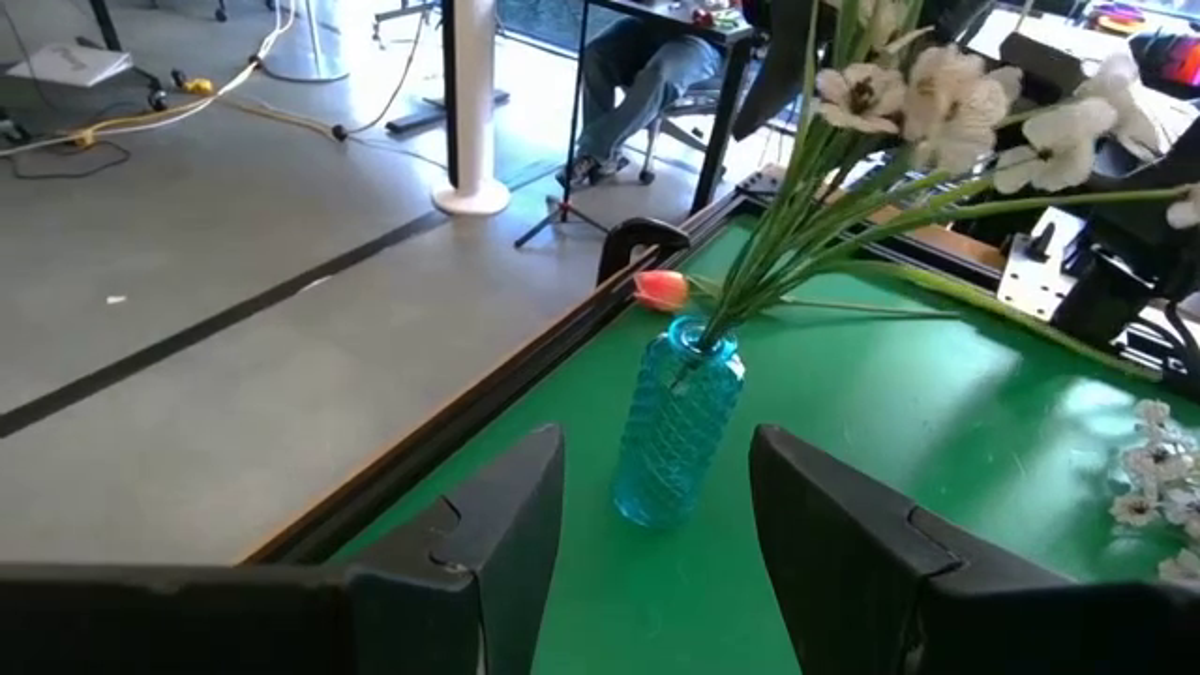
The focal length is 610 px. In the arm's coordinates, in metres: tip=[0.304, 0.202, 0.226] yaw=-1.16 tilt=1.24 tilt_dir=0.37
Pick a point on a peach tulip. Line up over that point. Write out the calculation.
Peach tulip: at (655, 291)
Where the gripper would land: below the picture
Offset right in the picture ≈ 0.057 m
Offset up in the picture ≈ 0.360 m
Picture right, in the arm's axes = (cos(yaw), sin(yaw)) = (cos(-1.16), sin(-1.16)) = (0.399, -0.917)
Picture up, in the arm's axes = (-sin(yaw), cos(yaw)) = (0.917, 0.399)
Move = offset right × picture right + offset up × picture up = 0.057 × (0.399, -0.917) + 0.360 × (0.917, 0.399) = (0.353, 0.091) m
New position = tip + move = (0.304, 0.202) + (0.353, 0.091) = (0.657, 0.293) m
Length of the move = √(0.353² + 0.091²) = 0.365 m
Already lined up (within 0.02 m)? 0.365 ≥ 0.02, so no
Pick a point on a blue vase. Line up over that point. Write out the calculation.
Blue vase: at (679, 422)
Where the gripper would land: below the picture
Offset right in the picture ≈ 0.045 m
Offset up in the picture ≈ 0.144 m
Picture right, in the arm's axes = (cos(yaw), sin(yaw)) = (cos(-1.16), sin(-1.16)) = (0.399, -0.917)
Picture up, in the arm's axes = (-sin(yaw), cos(yaw)) = (0.917, 0.399)
Move = offset right × picture right + offset up × picture up = 0.045 × (0.399, -0.917) + 0.144 × (0.917, 0.399) = (0.150, 0.016) m
New position = tip + move = (0.304, 0.202) + (0.150, 0.016) = (0.454, 0.218) m
Length of the move = √(0.150² + 0.016²) = 0.151 m
Already lined up (within 0.02 m)? 0.151 ≥ 0.02, so no
